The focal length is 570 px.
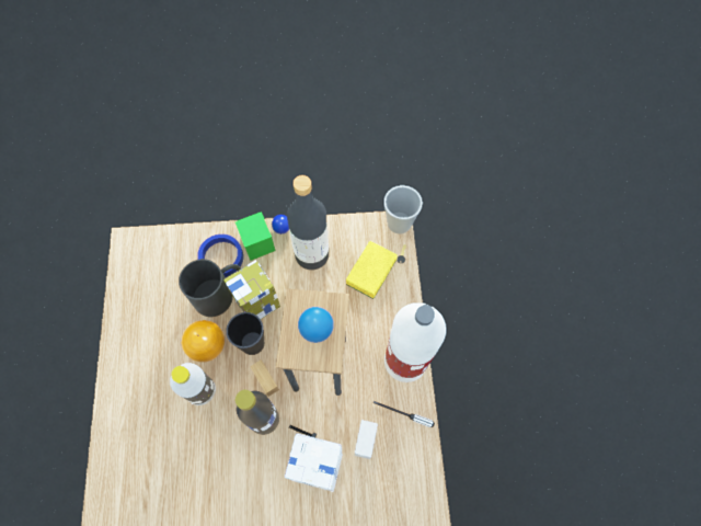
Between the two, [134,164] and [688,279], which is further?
[134,164]

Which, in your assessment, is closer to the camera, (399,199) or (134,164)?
(399,199)

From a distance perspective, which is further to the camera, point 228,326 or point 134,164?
point 134,164

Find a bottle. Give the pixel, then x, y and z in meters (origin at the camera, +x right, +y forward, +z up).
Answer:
[308,227], at (-0.078, 1.051, 0.066)

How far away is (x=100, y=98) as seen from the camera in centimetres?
222.0

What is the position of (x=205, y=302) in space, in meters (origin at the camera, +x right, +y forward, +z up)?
(-0.284, 1.107, -0.078)

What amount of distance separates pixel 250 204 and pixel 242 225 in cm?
87.0

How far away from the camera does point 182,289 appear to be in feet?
3.601

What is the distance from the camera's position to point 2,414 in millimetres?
1748

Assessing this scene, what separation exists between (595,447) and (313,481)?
46.88 inches

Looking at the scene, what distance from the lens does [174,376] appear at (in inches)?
38.85

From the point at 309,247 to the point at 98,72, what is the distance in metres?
1.648

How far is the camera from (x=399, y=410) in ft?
3.636

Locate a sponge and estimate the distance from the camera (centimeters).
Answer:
[371,270], 120.0 centimeters

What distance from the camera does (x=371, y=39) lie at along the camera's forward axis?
7.690ft

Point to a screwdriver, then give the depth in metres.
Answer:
(411, 415), 1.099 metres

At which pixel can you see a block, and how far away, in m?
(264,378), 1.100 m

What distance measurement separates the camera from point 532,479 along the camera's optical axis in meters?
1.685

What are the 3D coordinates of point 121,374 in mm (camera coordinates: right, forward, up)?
(-462, 1140, -224)

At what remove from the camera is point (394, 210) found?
1275 millimetres

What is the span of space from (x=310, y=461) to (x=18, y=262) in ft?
5.084
